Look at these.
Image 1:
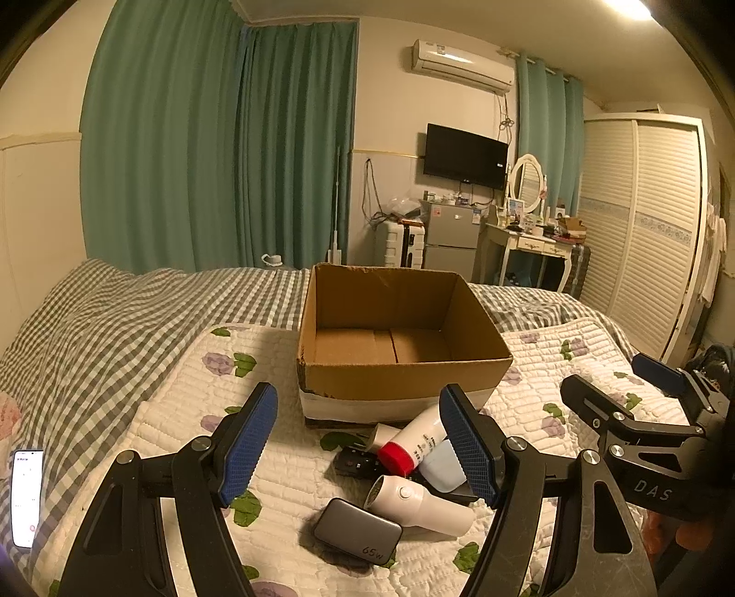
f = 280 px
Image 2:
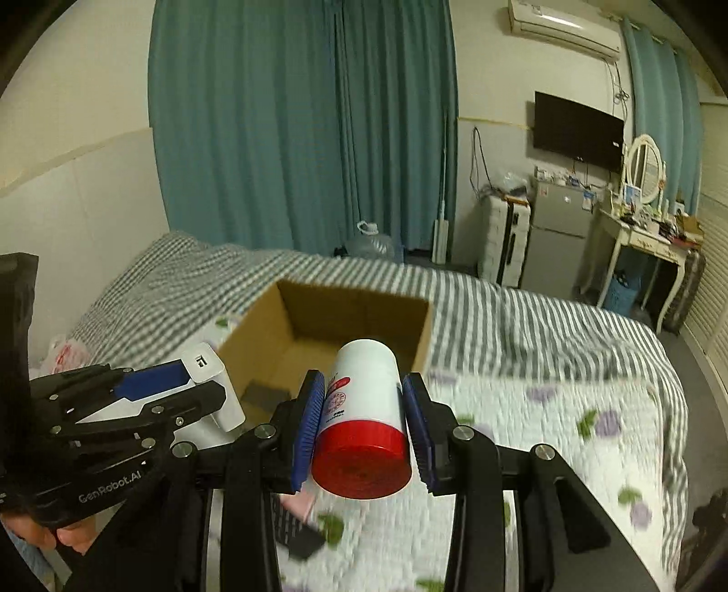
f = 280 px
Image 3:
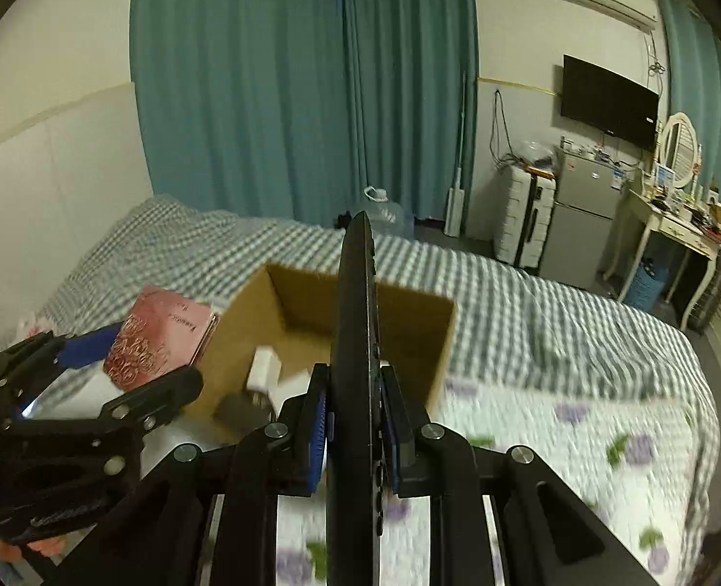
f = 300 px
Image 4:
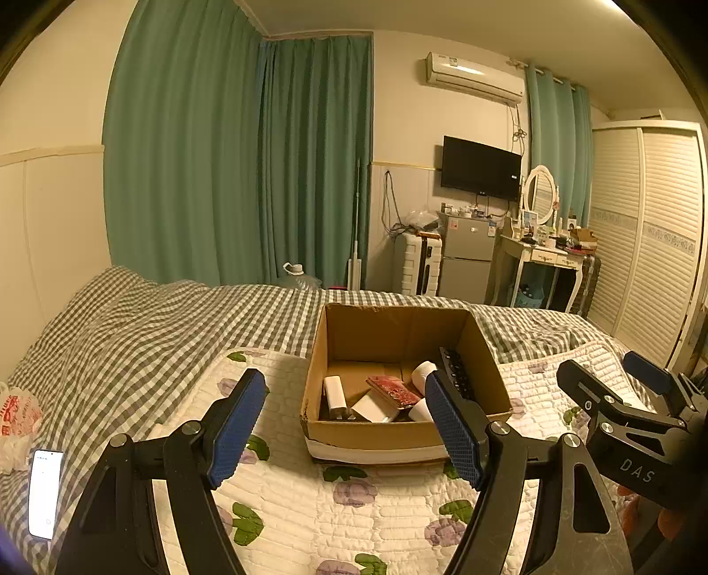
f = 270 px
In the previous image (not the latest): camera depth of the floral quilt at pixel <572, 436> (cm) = 24.4
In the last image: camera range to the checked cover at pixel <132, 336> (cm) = 34.7
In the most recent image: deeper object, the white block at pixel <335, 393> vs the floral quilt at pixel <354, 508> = white block
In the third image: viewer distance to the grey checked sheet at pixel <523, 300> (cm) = 40.9
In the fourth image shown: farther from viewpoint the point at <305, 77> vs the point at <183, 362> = point at <305, 77>
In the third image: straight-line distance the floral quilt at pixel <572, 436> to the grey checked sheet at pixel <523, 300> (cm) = 22.2
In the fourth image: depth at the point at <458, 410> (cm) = 8.4
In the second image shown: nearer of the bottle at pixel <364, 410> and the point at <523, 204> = bottle at pixel <364, 410>
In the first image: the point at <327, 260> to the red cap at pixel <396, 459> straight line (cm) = 220.3
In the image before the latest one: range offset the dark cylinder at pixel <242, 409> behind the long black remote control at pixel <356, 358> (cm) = 17.8
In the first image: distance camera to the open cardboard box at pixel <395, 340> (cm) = 43.1
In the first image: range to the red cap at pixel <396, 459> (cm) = 21.9
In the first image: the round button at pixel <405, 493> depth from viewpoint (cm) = 19.8
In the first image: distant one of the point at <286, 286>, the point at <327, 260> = point at <327, 260>
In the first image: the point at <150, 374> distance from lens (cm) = 26.0
